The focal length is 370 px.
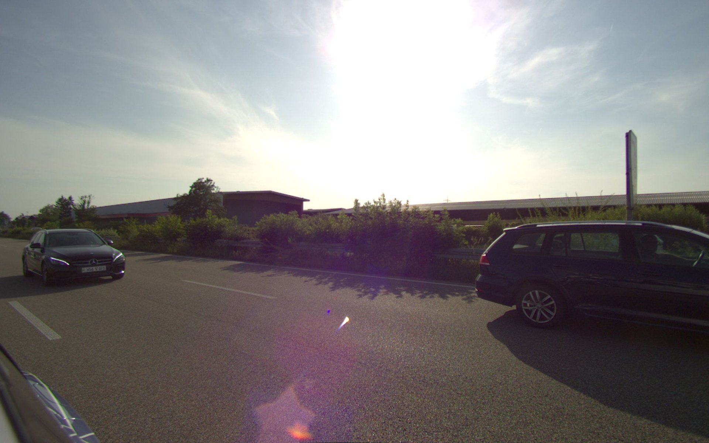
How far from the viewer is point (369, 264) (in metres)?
11.4

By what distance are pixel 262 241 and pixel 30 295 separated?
332 inches

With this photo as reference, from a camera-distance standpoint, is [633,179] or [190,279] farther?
[190,279]

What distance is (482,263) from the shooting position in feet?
18.4

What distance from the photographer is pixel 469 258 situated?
5.78 meters

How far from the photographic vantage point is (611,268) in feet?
15.1

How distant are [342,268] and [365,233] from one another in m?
1.35

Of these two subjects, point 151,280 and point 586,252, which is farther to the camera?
point 151,280

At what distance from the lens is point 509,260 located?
5.32 meters

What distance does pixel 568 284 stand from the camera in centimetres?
482

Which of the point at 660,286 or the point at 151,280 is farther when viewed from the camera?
the point at 151,280

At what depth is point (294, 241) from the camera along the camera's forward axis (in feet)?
45.6

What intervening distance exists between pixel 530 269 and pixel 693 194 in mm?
67857

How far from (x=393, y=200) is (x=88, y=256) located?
32.3ft

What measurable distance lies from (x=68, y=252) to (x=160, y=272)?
100 inches

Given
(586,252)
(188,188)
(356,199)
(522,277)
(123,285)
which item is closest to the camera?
(586,252)

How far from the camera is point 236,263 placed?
1499cm

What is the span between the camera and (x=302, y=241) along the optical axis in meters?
14.7

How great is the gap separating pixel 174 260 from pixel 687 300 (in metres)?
17.3

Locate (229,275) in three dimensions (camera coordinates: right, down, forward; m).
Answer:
(-3.64, 1.63, 11.20)

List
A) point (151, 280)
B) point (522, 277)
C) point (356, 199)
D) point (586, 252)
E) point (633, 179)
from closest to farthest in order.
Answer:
point (586, 252) → point (522, 277) → point (633, 179) → point (151, 280) → point (356, 199)

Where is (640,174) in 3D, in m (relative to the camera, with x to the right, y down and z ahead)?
(6.45, -0.98, 8.16)

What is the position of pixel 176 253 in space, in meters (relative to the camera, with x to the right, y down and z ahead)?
(-9.14, 1.72, 19.51)
